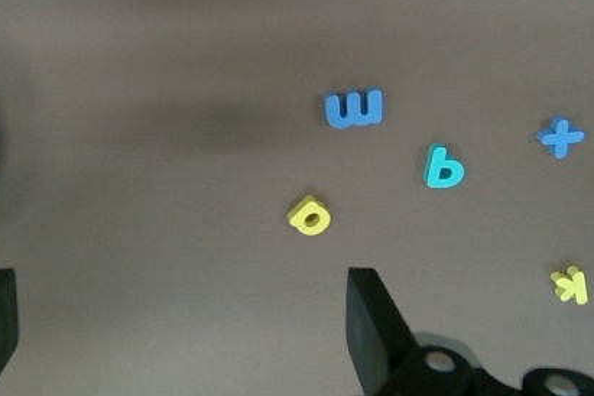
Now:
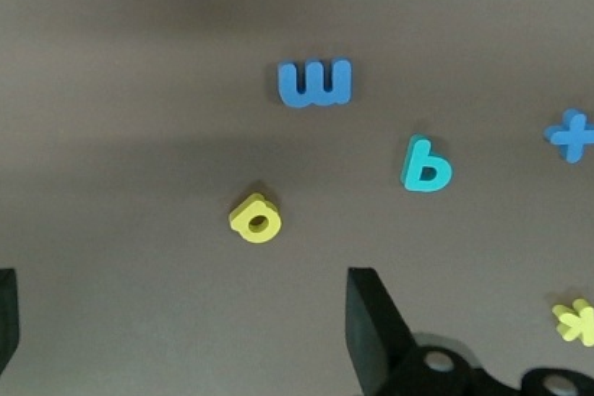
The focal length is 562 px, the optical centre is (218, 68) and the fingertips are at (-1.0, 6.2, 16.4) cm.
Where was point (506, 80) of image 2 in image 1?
[504, 96]
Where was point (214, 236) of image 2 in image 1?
[277, 231]
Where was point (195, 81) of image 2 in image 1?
[260, 112]
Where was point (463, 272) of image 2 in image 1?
[476, 250]
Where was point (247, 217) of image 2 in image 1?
[303, 215]
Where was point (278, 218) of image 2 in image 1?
[327, 215]
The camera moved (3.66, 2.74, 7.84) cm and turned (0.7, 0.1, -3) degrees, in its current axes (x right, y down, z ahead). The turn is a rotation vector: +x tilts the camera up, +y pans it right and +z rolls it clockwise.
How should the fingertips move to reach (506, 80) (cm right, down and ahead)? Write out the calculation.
In image 1: (504, 96)
Lens distortion: small
With the camera's turn undone = (504, 96) rotated by (-0.7, -0.1, 3) degrees = (501, 118)
Disparity in y = 118 - 80 = 38 px
Pixels from centre = 118 - 68 = 50 px
Depth = (focal length · move down - pixels from centre · move ahead) / disparity = (562 · 2.74 - 50 · 7.84) / 38 = (1539.88 - 392) / 38 = 1147.88 / 38 = 30.2 cm
Right of the camera ≈ 15.6 cm
Down from the camera ≈ 0.6 cm
Offset = (right, down, depth) - fingertips = (15.6, 0.6, 30.2) - (-1.0, 6.2, 16.4) = (16.6, -5.6, 13.8) cm
Between the fingers? no
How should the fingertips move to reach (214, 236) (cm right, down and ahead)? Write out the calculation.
In image 1: (277, 231)
Lens distortion: small
With the camera's turn undone = (277, 231) rotated by (-0.7, -0.1, 3) degrees = (267, 241)
Disparity in x = 267 - 214 = 53 px
Pixels from centre = 267 - 218 = 49 px
Depth = (focal length · move right - pixels from centre · move ahead) / disparity = (562 · 3.66 - 49 · 7.84) / 53 = (2056.92 - 384.16) / 53 = 1672.76 / 53 = 31.6 cm
Right of the camera = (x - centre x) · depth / focal length = (214 - 218) · 31.6 / 562 = -0.2 cm
Down from the camera = (y - centre y) · depth / focal length = (236 - 68) · 31.6 / 562 = 9.4 cm
Offset = (right, down, depth) - fingertips = (-0.2, 9.4, 31.6) - (-1.0, 6.2, 16.4) = (0.8, 3.2, 15.2) cm
Between the fingers? no
